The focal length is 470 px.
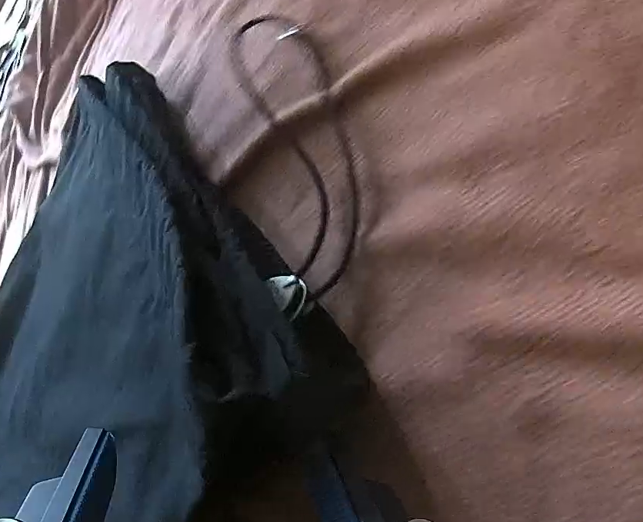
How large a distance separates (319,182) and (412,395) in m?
0.078

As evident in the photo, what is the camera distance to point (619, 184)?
0.101 metres

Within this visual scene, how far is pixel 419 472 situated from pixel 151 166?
5.17 inches

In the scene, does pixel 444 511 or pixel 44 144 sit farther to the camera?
pixel 44 144

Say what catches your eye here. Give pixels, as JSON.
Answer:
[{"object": "thin black cord", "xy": [316, 171]}]

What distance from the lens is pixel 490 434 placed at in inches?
4.41

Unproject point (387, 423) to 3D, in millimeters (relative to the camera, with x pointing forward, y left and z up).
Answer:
(128, -19, -44)

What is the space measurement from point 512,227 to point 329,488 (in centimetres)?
7.7

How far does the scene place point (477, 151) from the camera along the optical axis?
129 mm

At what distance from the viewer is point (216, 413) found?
113 millimetres

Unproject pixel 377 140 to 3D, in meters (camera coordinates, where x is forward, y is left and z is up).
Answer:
(0.153, -0.019, 0.039)

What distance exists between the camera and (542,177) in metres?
0.116

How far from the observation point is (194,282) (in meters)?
0.135

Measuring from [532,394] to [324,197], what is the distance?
91mm

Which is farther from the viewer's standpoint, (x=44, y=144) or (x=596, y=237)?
(x=44, y=144)

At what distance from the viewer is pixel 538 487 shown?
0.328 ft

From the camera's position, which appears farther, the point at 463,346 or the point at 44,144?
the point at 44,144

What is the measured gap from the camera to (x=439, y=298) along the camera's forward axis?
5.14 inches
